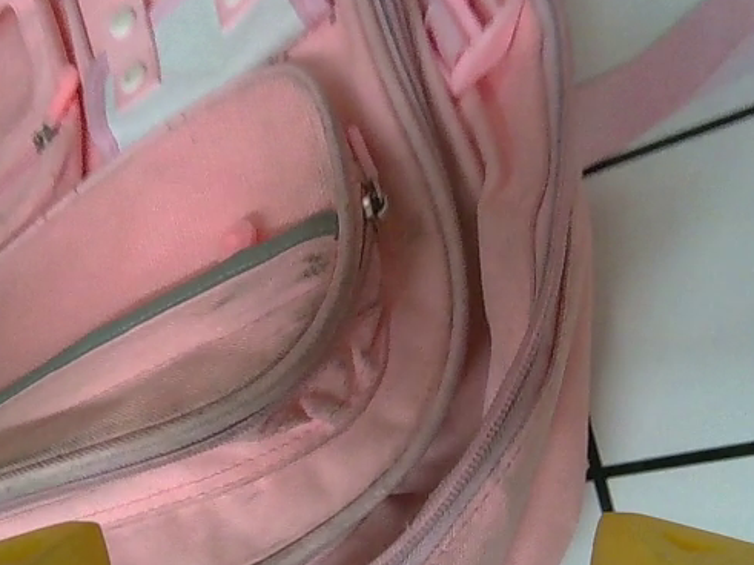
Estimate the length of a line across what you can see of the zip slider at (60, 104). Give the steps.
Actual span ≈ 4.2 cm
Opposite edges: (38, 152), (76, 72)
Span in pixels = √((76 − 38)² + (152 − 72)²) = 89 px
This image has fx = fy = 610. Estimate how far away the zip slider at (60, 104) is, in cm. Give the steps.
Depth = focal length × actual span ÷ span in pixels = 610 × 4.2 ÷ 89 = 28.8 cm
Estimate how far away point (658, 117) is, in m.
0.201
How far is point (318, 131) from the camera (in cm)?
20.0
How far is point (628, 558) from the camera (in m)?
0.082
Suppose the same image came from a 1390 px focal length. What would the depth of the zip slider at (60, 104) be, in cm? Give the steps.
Depth = focal length × actual span ÷ span in pixels = 1390 × 4.2 ÷ 89 = 65.6 cm
